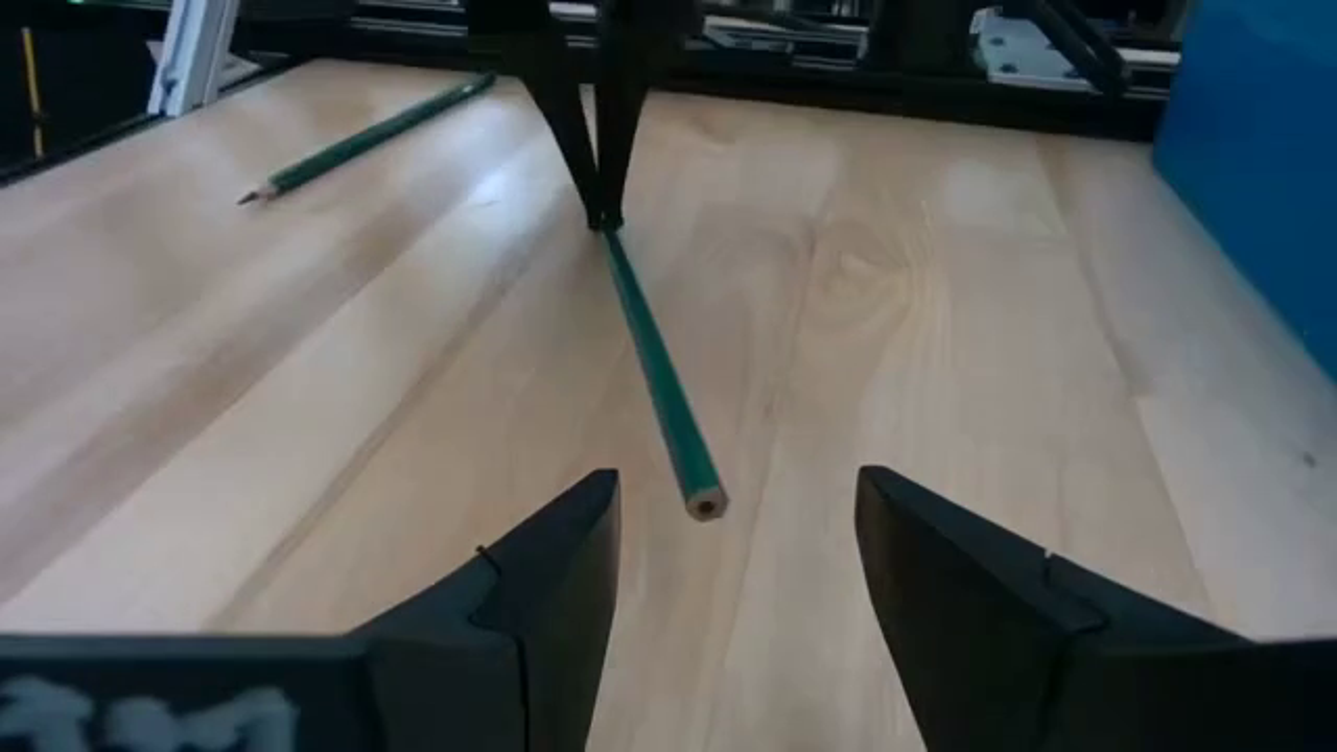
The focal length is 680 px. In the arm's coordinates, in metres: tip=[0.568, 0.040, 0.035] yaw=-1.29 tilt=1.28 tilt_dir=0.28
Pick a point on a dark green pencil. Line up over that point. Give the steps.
Dark green pencil: at (295, 176)
Where the gripper would land: (723, 625)
Offset right in the image ≈ -0.163 m
Offset up in the image ≈ 0.192 m
Image right, in the arm's axes = (cos(yaw), sin(yaw)) = (cos(-1.29), sin(-1.29)) = (0.277, -0.961)
Image up, in the arm's axes = (-sin(yaw), cos(yaw)) = (0.961, 0.277)
Move = offset right × image right + offset up × image up = -0.163 × (0.277, -0.961) + 0.192 × (0.961, 0.277) = (0.139, 0.210) m
Target = tip + move = (0.568, 0.040) + (0.139, 0.210) = (0.707, 0.250) m
Distance to move = √(0.139² + 0.210²) = 0.252 m
Lined up already (within 0.02 m)? 0.252 ≥ 0.02, so no
